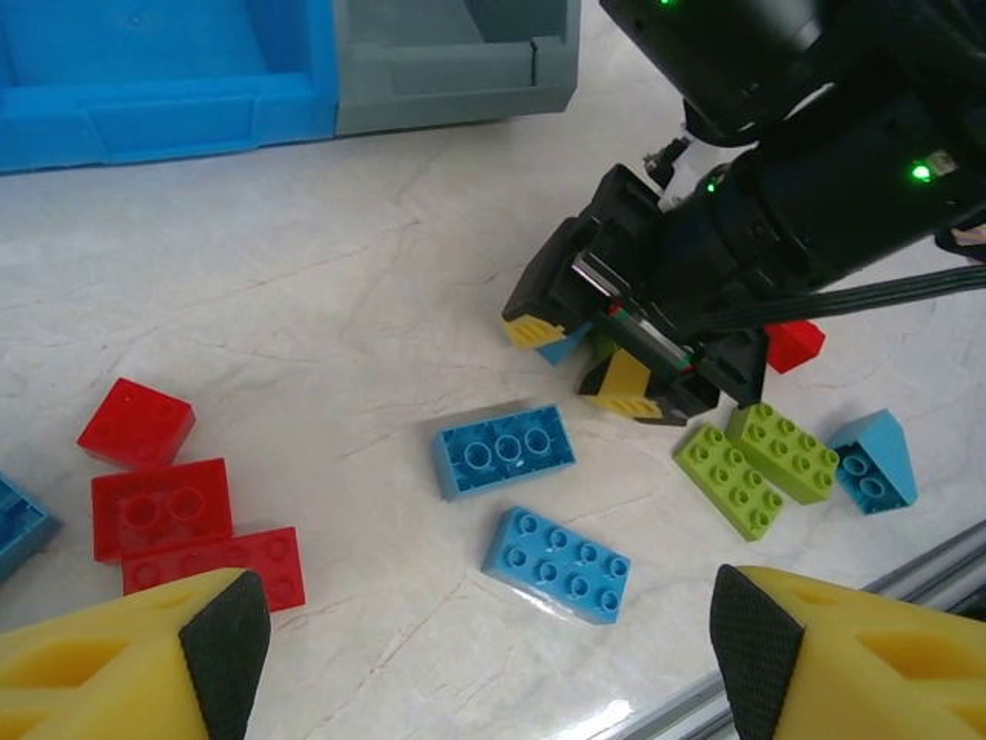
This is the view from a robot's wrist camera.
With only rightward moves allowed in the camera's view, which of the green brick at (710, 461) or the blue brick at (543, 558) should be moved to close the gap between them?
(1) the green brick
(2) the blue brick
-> 2
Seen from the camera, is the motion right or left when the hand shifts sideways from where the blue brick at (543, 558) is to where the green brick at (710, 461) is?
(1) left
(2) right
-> 2
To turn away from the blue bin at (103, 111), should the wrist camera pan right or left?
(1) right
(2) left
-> 1
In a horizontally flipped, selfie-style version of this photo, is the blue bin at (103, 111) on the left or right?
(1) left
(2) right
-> 2
